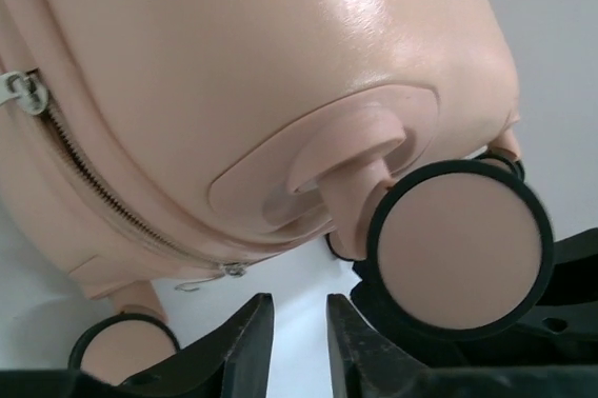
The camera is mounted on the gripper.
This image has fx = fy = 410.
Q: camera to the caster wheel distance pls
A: 12.2 centimetres
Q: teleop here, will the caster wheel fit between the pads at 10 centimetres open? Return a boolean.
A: True
